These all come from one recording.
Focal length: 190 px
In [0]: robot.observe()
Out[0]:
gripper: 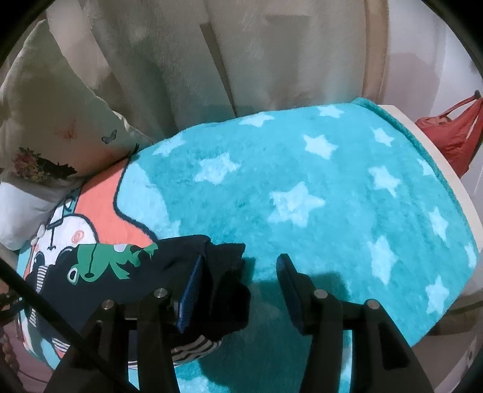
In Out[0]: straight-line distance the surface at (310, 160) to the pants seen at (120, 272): 26.0 cm
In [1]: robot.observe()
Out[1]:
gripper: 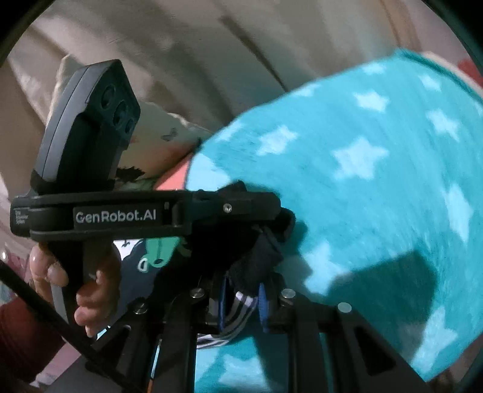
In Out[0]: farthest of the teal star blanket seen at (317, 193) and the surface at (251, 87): the surface at (251, 87)
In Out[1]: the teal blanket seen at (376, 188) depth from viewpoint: 11.8 cm
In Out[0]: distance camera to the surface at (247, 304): 13.5 cm
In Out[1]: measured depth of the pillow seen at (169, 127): 29.3 cm
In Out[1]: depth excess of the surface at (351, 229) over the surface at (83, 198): 7.1 cm
